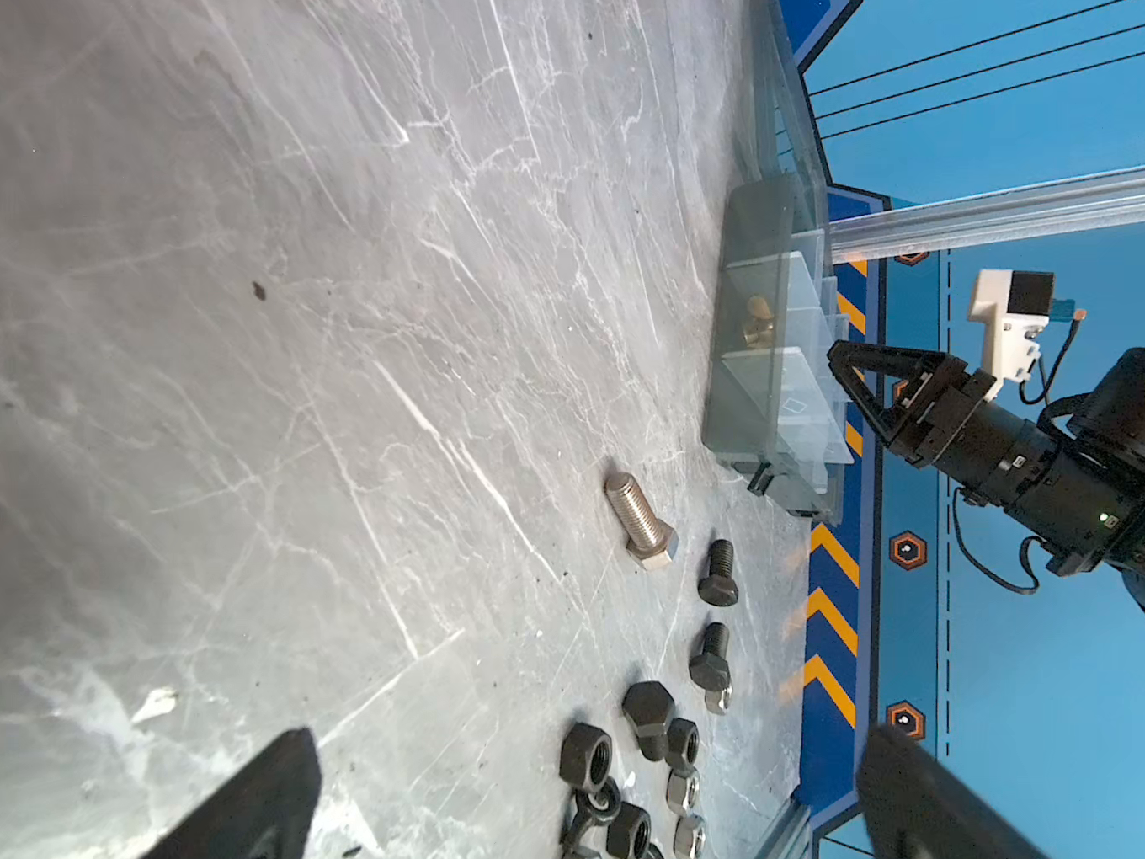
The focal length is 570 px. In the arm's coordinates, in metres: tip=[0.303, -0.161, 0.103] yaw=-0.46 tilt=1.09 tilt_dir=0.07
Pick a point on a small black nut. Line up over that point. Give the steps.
Small black nut: at (587, 747)
Spot straight below the gripper: (270, 659)
Offset right in the picture ≈ 0.130 m
Offset up in the picture ≈ -0.075 m
Picture right, in the arm's axes = (cos(yaw), sin(yaw)) = (cos(-0.46), sin(-0.46)) = (0.896, -0.444)
Picture up, in the arm's axes = (-sin(yaw), cos(yaw)) = (0.444, 0.896)
Move = offset right × picture right + offset up × picture up = 0.130 × (0.896, -0.444) + (-0.075) × (0.444, 0.896) = (0.083, -0.125) m
New position = tip + move = (0.303, -0.161) + (0.083, -0.125) = (0.386, -0.286) m
Length of the move = √(0.083² + (-0.125)²) = 0.150 m
Lined up already (within 0.02 m)? 0.150 ≥ 0.02, so no
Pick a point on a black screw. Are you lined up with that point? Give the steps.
Black screw: at (716, 589)
Spot straight below the gripper: (270, 659)
Offset right in the picture ≈ 0.291 m
Offset up in the picture ≈ -0.044 m (measured parallel to the ground, though from here the point appears above the landing spot)
Picture right, in the arm's axes = (cos(yaw), sin(yaw)) = (cos(-0.46), sin(-0.46)) = (0.896, -0.444)
Picture up, in the arm's axes = (-sin(yaw), cos(yaw)) = (0.444, 0.896)
Move = offset right × picture right + offset up × picture up = 0.291 × (0.896, -0.444) + (-0.044) × (0.444, 0.896) = (0.241, -0.169) m
New position = tip + move = (0.303, -0.161) + (0.241, -0.169) = (0.544, -0.330) m
Length of the move = √(0.241² + (-0.169)²) = 0.294 m
Lined up (within 0.02 m)? 0.294 ≥ 0.02, so no
